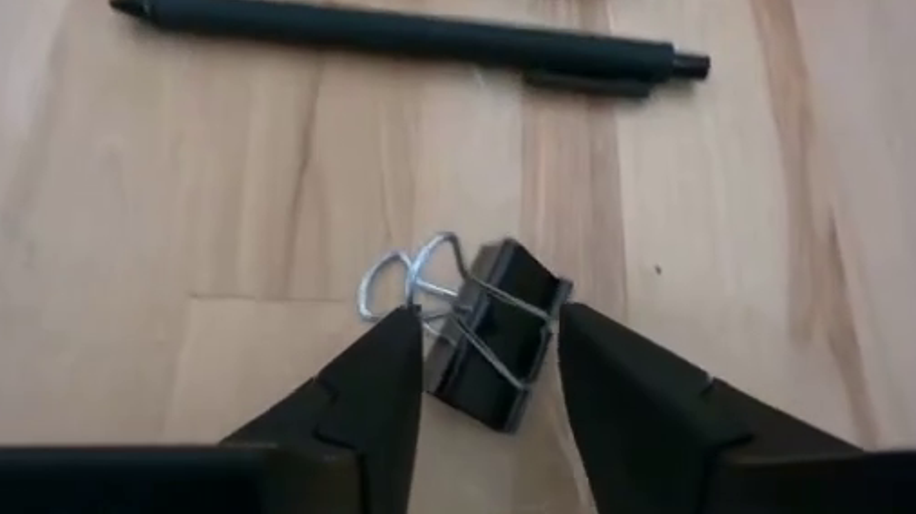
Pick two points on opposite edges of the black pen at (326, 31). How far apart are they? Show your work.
True size ≈ 14.5 cm
Edge pixels: (114, 7), (705, 76)
Size in the image = √((705 - 114)² + (76 - 7)²) = 595 px
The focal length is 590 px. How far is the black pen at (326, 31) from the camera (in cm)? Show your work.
Distance = focal length × true size / size in the image = 590 × 14.5 / 595 = 14.4 cm
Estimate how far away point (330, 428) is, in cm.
6.3
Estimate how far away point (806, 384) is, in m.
0.117
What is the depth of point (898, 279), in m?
0.124
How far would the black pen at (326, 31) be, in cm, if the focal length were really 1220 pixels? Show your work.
Distance = focal length × true size / size in the image = 1220 × 14.5 / 595 = 29.7 cm
